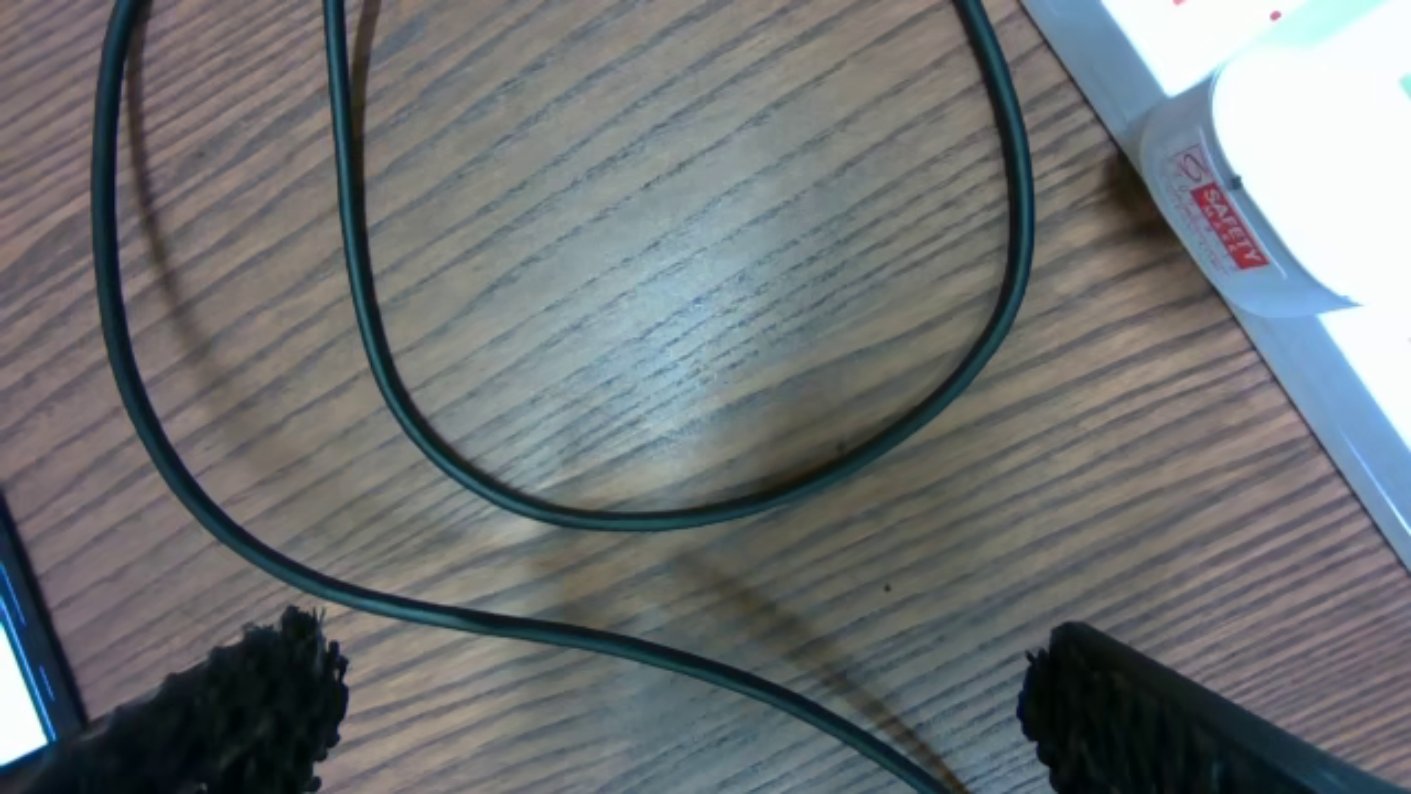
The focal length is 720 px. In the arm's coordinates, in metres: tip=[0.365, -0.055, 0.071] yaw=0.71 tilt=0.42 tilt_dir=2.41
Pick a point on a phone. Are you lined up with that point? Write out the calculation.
Phone: pixel (40, 706)
Going straight down, the gripper lands at: (717, 531)
Gap right in the image ≈ -0.171 m
Gap up in the image ≈ -0.047 m
Image right, in the arm's axes = (cos(yaw), sin(yaw)) = (cos(0.71), sin(0.71)) = (0.758, 0.652)
Image up, in the arm's axes = (-sin(yaw), cos(yaw)) = (-0.652, 0.758)
Move = gap right × image right + gap up × image up = -0.171 × (0.758, 0.652) + (-0.047) × (-0.652, 0.758) = (-0.099, -0.147) m
Goal = tip + move = (0.365, -0.055) + (-0.099, -0.147) = (0.266, -0.202) m
Distance to move = √((-0.099)² + (-0.147)²) = 0.177 m
Lined up (within 0.02 m)? 0.177 ≥ 0.02, so no
